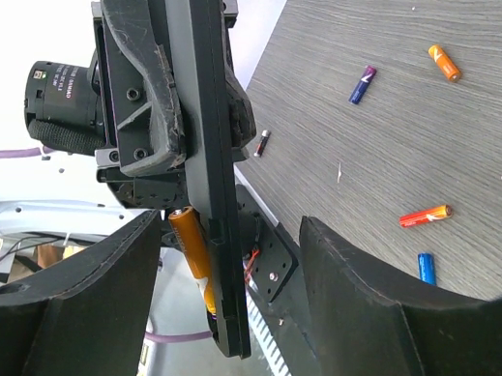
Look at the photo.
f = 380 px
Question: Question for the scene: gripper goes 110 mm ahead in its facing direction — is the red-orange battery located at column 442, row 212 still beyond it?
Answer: no

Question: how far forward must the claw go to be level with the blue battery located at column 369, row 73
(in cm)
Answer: around 26.6 cm

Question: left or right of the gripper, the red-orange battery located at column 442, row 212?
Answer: right

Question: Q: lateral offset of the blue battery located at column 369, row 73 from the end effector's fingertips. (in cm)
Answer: right: 14.5 cm

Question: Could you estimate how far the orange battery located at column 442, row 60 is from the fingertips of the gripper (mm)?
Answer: around 284 mm

